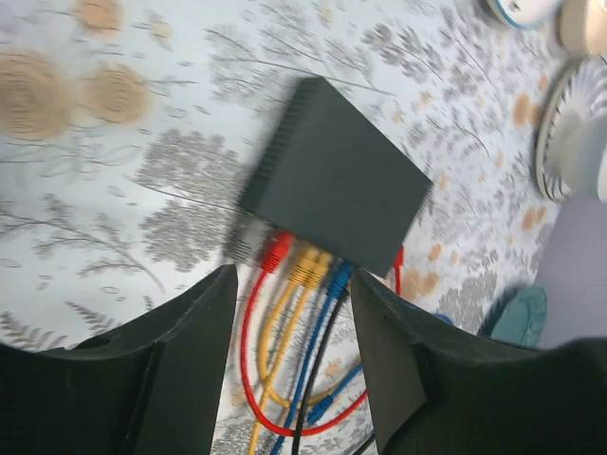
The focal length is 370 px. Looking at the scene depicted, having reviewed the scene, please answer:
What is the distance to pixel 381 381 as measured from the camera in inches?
3.77

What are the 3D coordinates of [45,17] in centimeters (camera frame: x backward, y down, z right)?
(-16.9, -9.8, -11.5)

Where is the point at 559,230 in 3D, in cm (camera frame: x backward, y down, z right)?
(-65.2, 0.0, 46.7)

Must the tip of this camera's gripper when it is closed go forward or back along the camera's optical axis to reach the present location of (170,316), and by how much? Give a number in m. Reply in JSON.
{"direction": "back", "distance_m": 0.058}

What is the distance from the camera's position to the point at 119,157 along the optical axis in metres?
0.203

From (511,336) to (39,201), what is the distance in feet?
2.209

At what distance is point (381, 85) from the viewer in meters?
0.302

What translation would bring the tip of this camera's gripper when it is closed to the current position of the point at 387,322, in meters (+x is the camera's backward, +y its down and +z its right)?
(0.059, 0.004, 0.024)

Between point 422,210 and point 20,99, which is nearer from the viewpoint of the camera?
point 20,99

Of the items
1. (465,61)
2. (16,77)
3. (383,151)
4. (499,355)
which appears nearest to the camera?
(499,355)

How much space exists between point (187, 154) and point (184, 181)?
0.055 feet

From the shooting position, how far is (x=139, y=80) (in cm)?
19.8

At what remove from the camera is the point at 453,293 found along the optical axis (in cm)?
47.5

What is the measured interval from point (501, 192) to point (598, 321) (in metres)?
0.330

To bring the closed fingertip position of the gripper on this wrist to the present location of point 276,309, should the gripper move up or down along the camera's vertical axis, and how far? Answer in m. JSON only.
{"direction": "down", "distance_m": 0.043}

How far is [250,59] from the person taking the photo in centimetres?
23.1

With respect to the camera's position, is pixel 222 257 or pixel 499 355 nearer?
pixel 499 355

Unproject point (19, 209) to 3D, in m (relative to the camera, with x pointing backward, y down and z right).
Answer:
(-0.182, -0.011, -0.137)

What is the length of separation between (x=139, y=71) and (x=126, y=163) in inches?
1.95

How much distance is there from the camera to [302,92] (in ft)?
0.802

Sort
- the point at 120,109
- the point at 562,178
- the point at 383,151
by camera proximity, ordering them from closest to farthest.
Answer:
the point at 120,109 → the point at 383,151 → the point at 562,178

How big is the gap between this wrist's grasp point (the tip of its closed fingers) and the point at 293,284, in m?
0.142

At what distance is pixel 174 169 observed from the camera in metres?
0.222

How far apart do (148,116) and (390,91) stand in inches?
7.84

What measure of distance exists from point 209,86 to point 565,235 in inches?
26.75

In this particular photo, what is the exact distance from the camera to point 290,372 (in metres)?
0.332

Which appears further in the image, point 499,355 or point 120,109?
point 120,109
